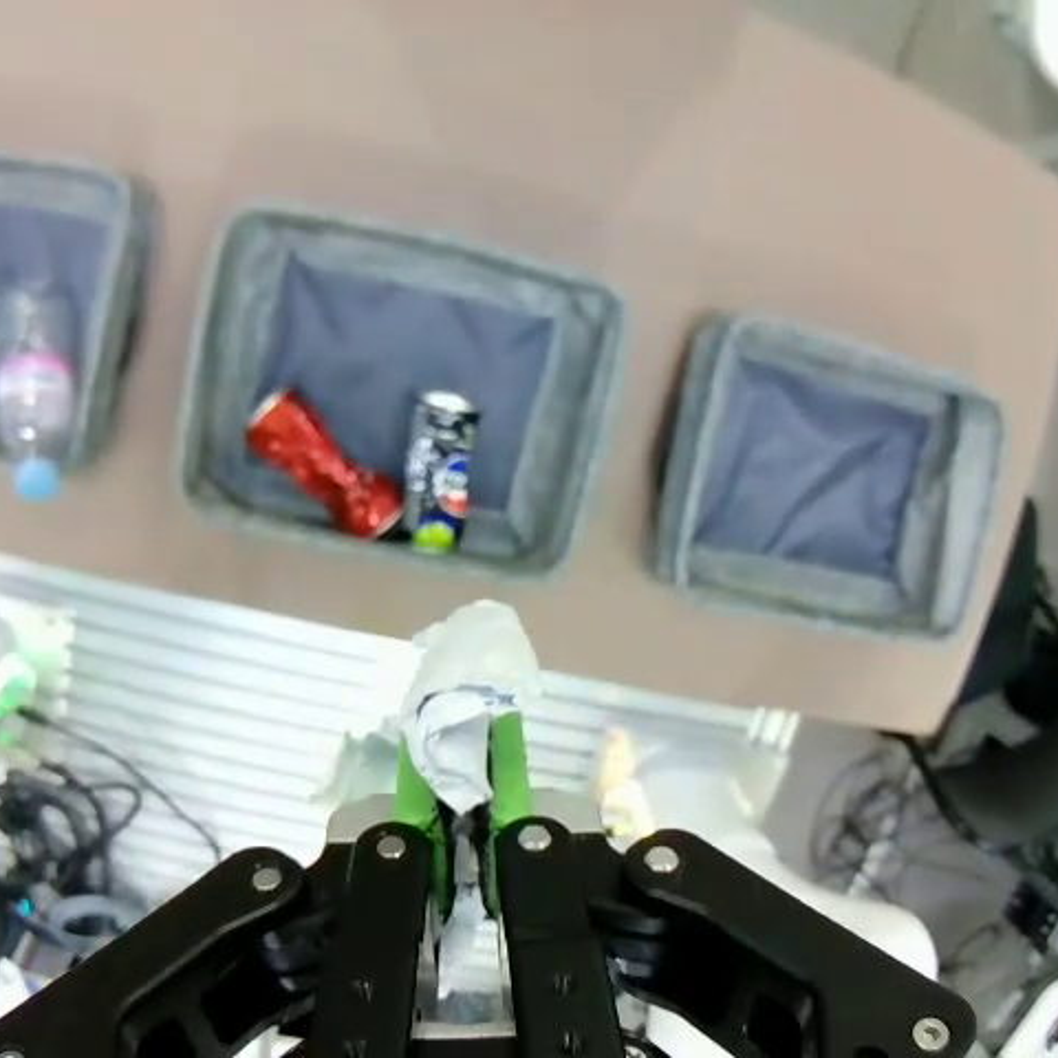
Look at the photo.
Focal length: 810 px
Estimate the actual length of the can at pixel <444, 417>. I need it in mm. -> about 114 mm
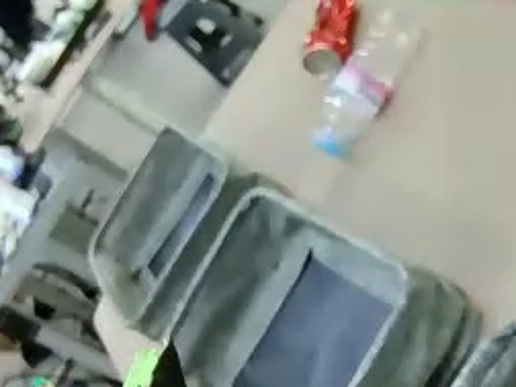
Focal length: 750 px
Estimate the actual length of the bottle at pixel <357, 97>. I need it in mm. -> about 191 mm
